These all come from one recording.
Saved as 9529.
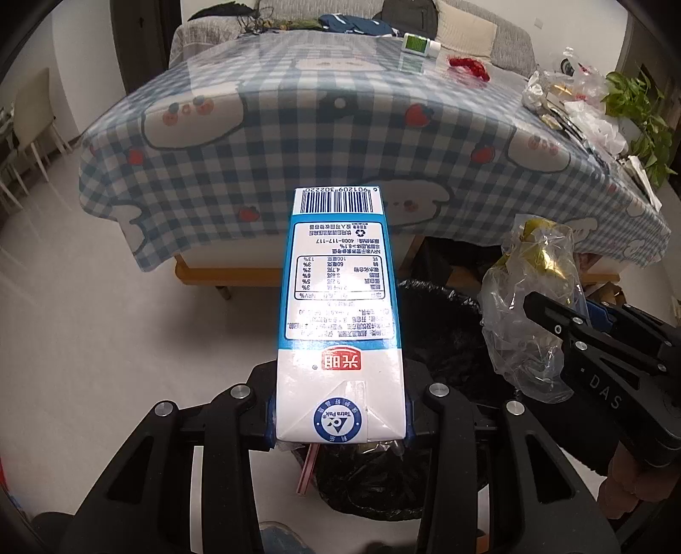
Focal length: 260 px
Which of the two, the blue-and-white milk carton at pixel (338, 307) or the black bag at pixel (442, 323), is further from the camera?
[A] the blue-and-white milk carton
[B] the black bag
B
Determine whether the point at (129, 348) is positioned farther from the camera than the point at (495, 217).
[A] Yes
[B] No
A
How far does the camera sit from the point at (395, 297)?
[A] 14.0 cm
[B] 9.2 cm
B
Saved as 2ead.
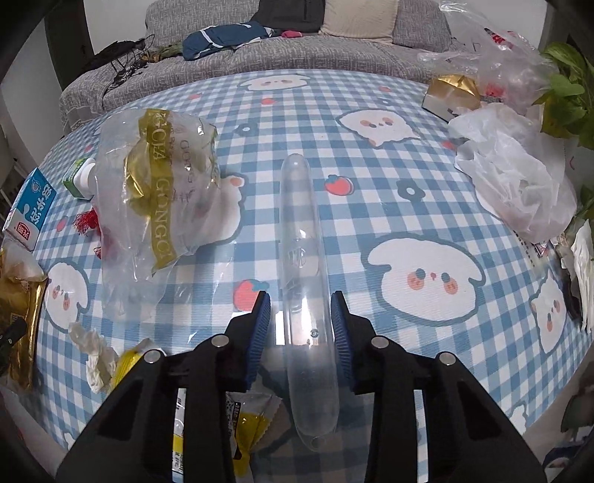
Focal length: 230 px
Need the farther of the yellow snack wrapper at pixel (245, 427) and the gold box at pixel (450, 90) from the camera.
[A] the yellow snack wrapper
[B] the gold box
B
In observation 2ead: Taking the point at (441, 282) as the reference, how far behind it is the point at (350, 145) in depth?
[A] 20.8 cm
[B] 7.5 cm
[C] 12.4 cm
B
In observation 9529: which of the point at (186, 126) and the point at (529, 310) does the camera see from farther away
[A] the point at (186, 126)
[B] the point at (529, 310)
A
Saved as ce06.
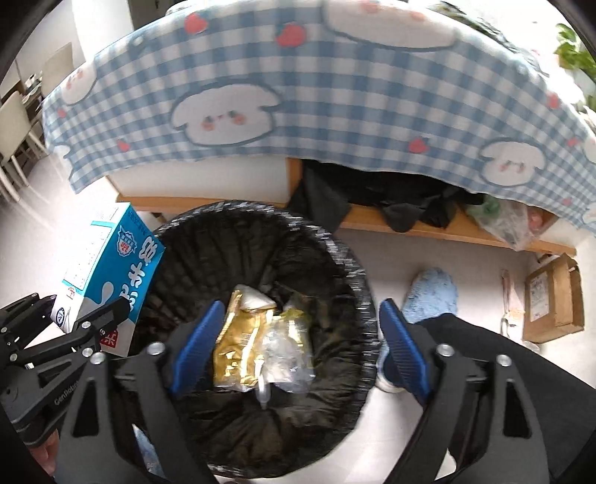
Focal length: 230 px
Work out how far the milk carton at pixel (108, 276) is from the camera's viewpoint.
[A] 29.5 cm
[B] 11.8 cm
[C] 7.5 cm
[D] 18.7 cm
B
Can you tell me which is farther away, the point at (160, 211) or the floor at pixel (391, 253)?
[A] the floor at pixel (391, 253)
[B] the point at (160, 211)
A
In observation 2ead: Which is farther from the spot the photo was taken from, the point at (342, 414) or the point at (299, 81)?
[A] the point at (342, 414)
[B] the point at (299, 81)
B
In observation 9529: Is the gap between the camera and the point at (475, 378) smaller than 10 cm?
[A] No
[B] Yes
A
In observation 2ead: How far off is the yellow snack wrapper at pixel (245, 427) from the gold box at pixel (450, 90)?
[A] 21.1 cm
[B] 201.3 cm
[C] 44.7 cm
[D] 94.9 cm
C
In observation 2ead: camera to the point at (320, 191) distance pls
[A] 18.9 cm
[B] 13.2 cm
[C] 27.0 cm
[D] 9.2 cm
A
